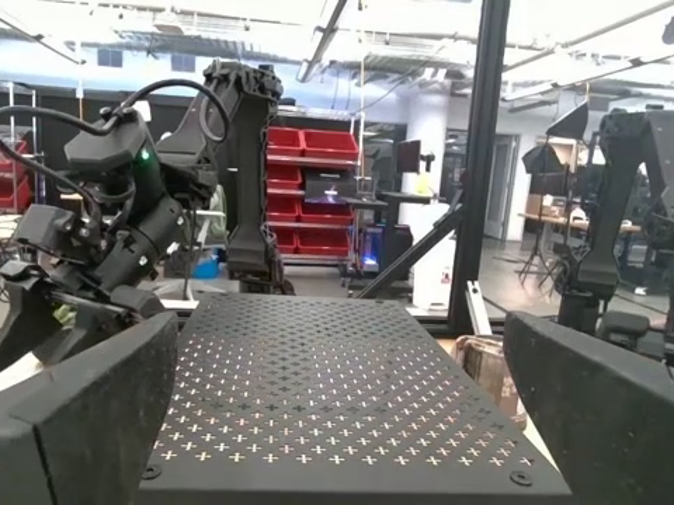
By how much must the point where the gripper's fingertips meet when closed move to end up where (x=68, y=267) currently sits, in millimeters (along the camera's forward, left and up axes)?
(265, 235, 8)

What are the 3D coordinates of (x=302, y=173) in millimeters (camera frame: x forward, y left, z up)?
(4570, 355, 797)

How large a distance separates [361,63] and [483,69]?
14.970ft

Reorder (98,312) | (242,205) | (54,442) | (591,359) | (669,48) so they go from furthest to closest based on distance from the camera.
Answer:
(669,48) > (242,205) > (98,312) > (591,359) > (54,442)

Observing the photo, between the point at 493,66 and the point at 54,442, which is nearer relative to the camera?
the point at 54,442

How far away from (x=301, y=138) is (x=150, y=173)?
428.3 cm

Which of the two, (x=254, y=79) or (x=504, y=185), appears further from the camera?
(x=504, y=185)

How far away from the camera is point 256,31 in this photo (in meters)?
4.798

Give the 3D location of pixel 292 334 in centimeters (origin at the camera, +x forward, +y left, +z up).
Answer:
(36.5, 3.6, -6.6)

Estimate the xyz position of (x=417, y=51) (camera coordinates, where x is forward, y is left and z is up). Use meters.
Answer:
(5.058, -0.874, 2.210)

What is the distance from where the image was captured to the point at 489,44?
738mm

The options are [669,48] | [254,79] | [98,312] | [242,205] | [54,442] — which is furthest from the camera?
[669,48]

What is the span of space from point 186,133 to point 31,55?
18.174 feet

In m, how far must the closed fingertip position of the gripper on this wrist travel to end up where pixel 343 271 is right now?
4.537

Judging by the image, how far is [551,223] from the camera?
5021 millimetres

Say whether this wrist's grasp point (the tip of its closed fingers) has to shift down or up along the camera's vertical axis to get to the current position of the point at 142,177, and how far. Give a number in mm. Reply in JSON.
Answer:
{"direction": "up", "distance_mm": 87}

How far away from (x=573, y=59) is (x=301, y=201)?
3.356 metres

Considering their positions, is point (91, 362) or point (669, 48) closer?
point (91, 362)

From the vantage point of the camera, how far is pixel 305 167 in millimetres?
4558

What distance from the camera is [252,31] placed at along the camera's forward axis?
479.3 centimetres

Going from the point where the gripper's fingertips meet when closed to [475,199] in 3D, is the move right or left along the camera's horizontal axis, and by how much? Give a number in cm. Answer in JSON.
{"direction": "right", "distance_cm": 22.6}

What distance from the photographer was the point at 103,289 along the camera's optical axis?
372 mm

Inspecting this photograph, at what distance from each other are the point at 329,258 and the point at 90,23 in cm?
358.8

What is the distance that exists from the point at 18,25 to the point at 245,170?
539.2 centimetres

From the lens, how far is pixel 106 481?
0.234ft

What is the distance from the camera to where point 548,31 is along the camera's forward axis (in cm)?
470.3

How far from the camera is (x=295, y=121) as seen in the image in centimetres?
486.1
